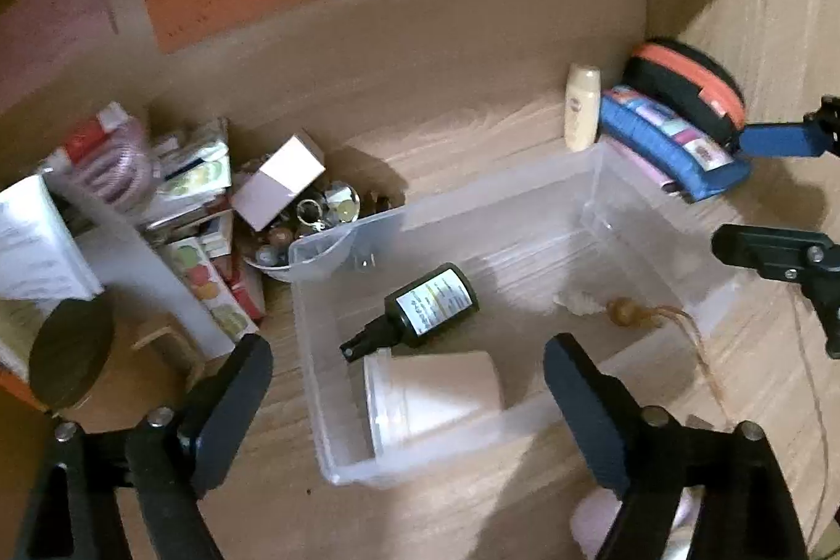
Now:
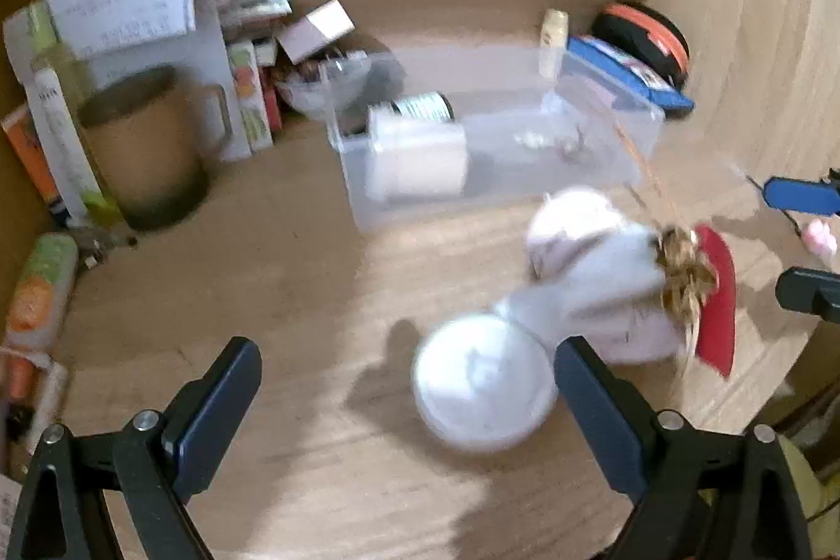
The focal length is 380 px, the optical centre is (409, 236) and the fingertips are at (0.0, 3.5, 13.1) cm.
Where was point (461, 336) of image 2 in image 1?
out of view
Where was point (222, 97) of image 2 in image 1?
[175, 323]
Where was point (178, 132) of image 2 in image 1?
[136, 384]
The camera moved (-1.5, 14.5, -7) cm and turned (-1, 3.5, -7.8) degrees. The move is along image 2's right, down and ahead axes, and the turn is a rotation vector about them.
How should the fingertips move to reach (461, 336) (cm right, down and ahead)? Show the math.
In image 1: out of view, so can't triangulate
Depth ≈ 16.7 cm
Right of the camera = (x - centre x) × depth / focal length = (461 - 409) × 16.7 / 380 = 2.3 cm
Down from the camera = (y - centre y) × depth / focal length = (336 - 236) × 16.7 / 380 = 4.4 cm
From the fingertips = (right, down, depth) - fingertips = (2.3, 4.4, 16.7) - (0.0, 3.5, 13.1) = (2.3, 0.9, 3.6) cm
Would the fingertips close on that exact spot? no
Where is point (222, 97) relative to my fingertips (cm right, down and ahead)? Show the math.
In image 1: (175, 323)
Lens distortion: too large to triangulate
Depth ≈ 26.1 cm
Right of the camera ≈ -14.8 cm
Down from the camera ≈ -11.1 cm
From the fingertips = (right, down, depth) - fingertips = (-14.8, -11.1, 26.1) - (0.0, 3.5, 13.1) = (-14.8, -14.6, 13.0) cm
Would the fingertips close on that exact spot? no
